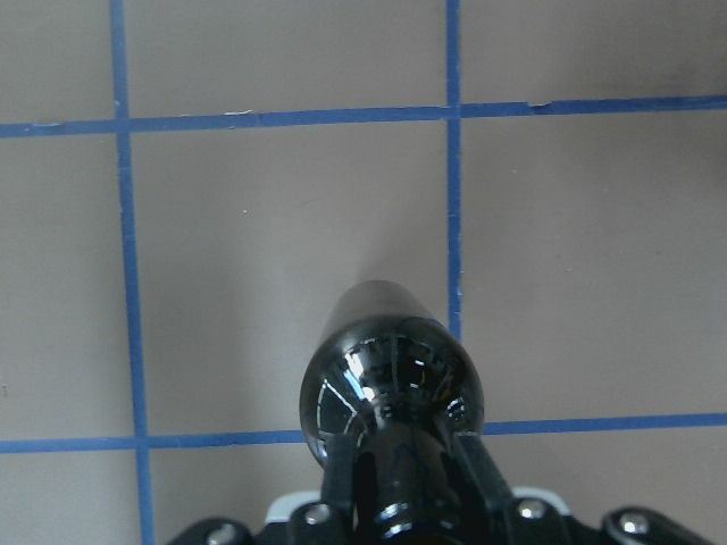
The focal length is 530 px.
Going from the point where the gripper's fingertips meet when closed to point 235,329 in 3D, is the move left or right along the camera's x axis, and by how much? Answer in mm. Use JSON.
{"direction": "left", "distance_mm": 113}

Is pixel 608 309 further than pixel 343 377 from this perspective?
Yes

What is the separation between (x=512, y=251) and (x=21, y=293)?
0.371 m

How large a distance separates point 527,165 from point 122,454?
0.379 meters

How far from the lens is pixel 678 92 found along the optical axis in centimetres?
38.3

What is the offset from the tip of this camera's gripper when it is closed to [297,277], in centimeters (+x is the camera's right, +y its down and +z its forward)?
(-6.6, -5.4, 23.4)

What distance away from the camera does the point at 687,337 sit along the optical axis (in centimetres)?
39.9

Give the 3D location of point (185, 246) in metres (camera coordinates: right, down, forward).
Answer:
(-0.138, -0.016, 0.391)

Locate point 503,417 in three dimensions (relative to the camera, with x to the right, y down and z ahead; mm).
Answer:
(102, 114, 403)

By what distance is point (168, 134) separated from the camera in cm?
38.4

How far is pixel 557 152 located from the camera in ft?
1.267

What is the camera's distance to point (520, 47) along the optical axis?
0.379m

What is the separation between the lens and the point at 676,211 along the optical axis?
39.0cm

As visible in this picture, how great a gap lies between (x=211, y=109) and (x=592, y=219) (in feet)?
0.958

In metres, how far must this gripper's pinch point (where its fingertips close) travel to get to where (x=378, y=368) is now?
0.048

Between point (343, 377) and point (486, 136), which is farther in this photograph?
point (486, 136)

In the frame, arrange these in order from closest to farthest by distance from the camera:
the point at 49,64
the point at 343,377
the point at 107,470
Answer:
the point at 343,377 → the point at 49,64 → the point at 107,470

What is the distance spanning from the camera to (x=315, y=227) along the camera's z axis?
39.0 centimetres

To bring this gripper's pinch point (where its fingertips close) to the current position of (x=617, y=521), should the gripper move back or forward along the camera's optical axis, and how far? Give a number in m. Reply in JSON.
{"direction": "back", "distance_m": 0.055}

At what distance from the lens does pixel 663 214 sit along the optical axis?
39.1 centimetres

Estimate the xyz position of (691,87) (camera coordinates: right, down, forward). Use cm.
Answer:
(23.5, -13.3, 38.3)

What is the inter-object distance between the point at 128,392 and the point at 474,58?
35.9cm

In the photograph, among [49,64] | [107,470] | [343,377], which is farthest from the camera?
[107,470]

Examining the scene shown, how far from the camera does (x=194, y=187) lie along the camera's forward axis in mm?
387

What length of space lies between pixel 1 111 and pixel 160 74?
12.1cm

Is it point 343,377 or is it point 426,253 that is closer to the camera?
point 343,377

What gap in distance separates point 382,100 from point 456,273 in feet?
0.453
